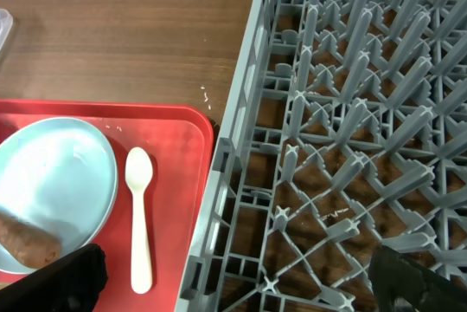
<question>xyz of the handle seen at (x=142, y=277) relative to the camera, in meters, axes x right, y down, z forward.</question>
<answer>(-0.098, 0.126, 0.289)</answer>
